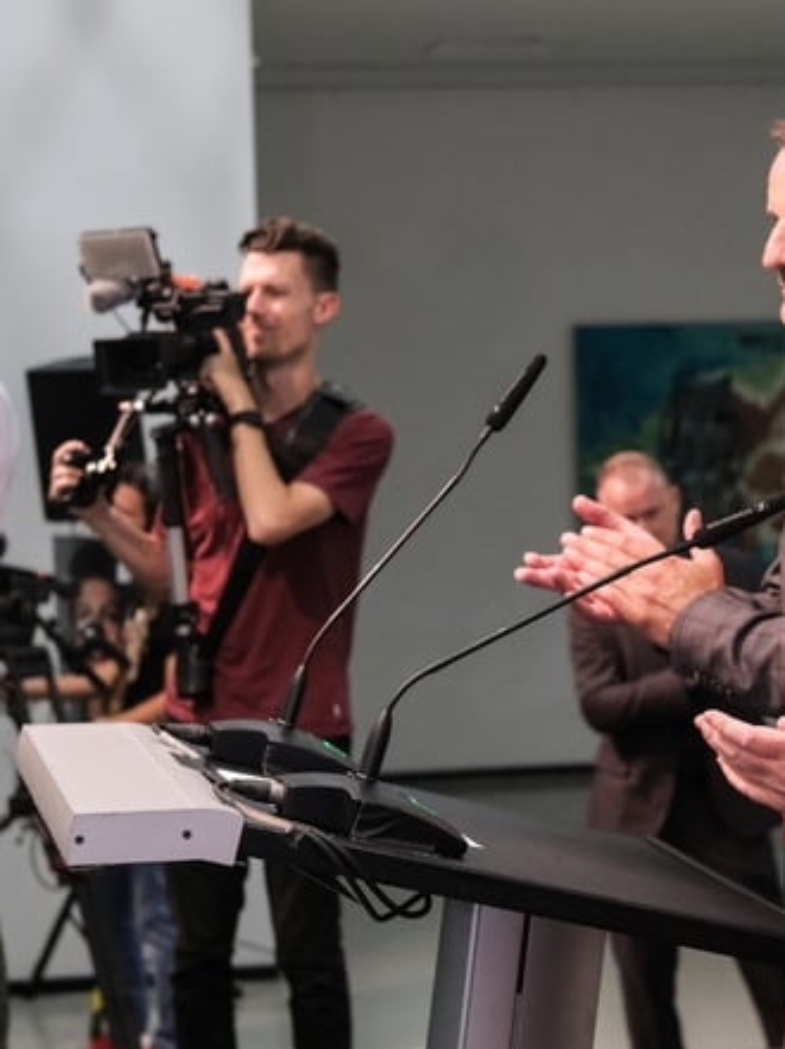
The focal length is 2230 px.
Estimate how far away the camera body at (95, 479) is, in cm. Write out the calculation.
Opposite edges: (73, 461), (125, 461)
Physical size ≈ 9.0 cm
Size in pixels = 125 - 73 = 52 px
Depth = focal length * physical size / size in pixels = 2230 * 9.0 / 52 = 386.0 cm
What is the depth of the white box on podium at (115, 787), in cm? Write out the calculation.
Opposite edges: (40, 818), (242, 813)
Physical size ≈ 14.6 cm
Size in pixels = sqrt((242 - 40)^2 + (818 - 813)^2) = 202 px
Depth = focal length * physical size / size in pixels = 2230 * 14.6 / 202 = 161.2 cm
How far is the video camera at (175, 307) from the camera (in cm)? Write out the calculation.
Opposite edges: (129, 227), (130, 397)
Physical size ≈ 29.7 cm
Size in pixels = sqrt((130 - 129)^2 + (397 - 227)^2) = 170 px
Depth = focal length * physical size / size in pixels = 2230 * 29.7 / 170 = 389.6 cm
